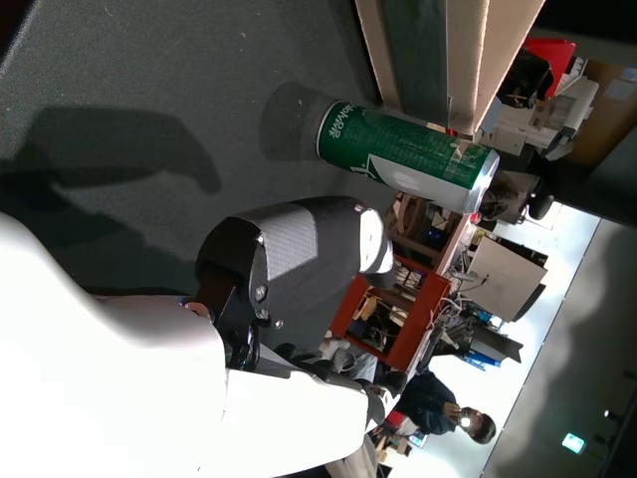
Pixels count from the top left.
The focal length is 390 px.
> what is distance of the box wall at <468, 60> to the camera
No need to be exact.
I'd estimate 0.27 meters.
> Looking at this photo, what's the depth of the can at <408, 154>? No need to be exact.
Approximately 0.27 meters.
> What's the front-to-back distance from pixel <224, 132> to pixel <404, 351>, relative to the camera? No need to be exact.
Pixel <404, 351> is farther by 1.25 meters.
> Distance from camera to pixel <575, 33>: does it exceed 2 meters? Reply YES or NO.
YES.
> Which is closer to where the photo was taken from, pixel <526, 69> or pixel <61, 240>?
Pretty sure it's pixel <61, 240>.
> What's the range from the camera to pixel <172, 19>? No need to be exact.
Roughly 0.16 meters from the viewpoint.
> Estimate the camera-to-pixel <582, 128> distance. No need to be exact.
It's roughly 4.12 meters from the lens.
